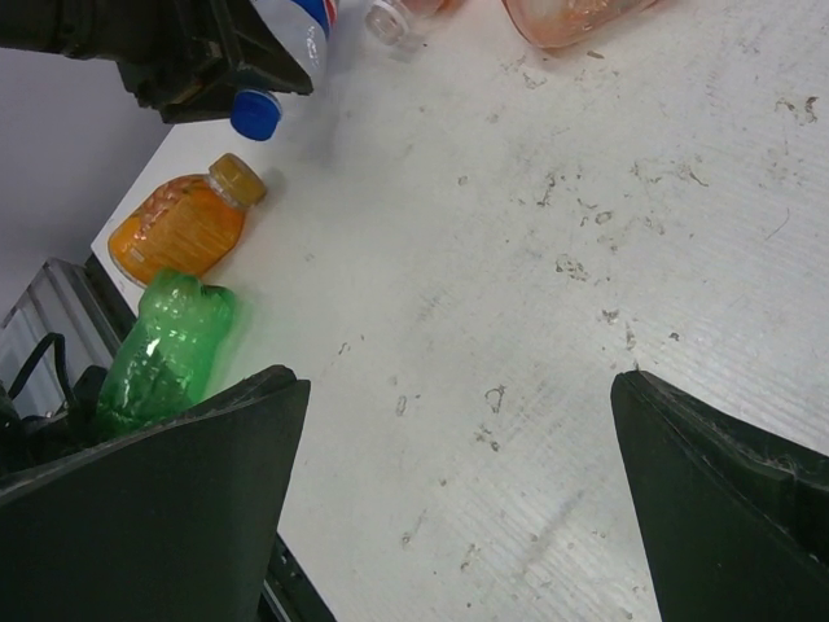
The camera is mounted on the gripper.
To align with the gripper, the orange bottle near (176, 233) must be shifted in the image frame to the right.
To align with the gripper, the blue-capped bottle near (261, 115) must be shifted in the image frame to the right.
Looking at the gripper, you'd find the green bottle near (158, 376) off to the left in this shot.
Vertical direction of the green bottle near (158, 376) from the blue-capped bottle near (261, 115) in the frame: down
